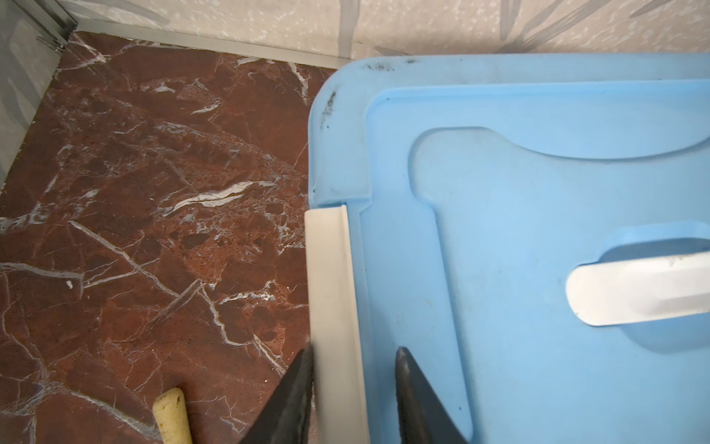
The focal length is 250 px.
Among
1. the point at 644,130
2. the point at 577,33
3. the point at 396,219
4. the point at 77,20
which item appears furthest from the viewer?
the point at 77,20

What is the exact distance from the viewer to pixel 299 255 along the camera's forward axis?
0.278 meters

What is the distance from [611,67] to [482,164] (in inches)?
3.64

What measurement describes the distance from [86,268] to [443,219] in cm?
34.9

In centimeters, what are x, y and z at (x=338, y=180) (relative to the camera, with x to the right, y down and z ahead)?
(-0.6, -1.7, 10.7)

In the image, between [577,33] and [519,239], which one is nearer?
[519,239]

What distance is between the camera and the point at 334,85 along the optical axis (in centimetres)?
11.9

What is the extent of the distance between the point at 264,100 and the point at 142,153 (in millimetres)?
153

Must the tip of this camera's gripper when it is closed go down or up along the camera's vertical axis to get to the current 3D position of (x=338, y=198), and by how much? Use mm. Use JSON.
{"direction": "up", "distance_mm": 60}

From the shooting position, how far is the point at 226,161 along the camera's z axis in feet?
0.971

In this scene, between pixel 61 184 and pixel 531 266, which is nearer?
pixel 531 266

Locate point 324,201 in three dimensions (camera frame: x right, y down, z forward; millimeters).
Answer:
(-12, -8, 105)

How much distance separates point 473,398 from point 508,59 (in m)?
0.152

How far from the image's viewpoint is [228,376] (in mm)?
244

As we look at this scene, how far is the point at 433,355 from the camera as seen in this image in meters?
0.099

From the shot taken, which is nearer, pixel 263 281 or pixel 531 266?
pixel 531 266

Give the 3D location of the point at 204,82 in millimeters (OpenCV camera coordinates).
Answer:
(-191, -166, 319)

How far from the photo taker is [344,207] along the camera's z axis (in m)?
0.104

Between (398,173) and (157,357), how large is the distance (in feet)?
0.938

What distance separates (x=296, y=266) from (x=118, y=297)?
178mm

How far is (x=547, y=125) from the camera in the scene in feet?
0.438

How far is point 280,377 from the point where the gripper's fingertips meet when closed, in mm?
194

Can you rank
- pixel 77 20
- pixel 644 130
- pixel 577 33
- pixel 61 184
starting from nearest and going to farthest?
pixel 644 130, pixel 61 184, pixel 577 33, pixel 77 20

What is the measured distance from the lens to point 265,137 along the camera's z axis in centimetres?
30.8

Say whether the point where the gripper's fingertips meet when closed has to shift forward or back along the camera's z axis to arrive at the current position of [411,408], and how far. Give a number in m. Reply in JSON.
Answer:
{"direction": "back", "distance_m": 0.026}

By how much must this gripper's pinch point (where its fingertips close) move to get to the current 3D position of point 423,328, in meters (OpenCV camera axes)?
(0.029, -0.010, 0.007)

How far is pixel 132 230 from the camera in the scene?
26.8 cm
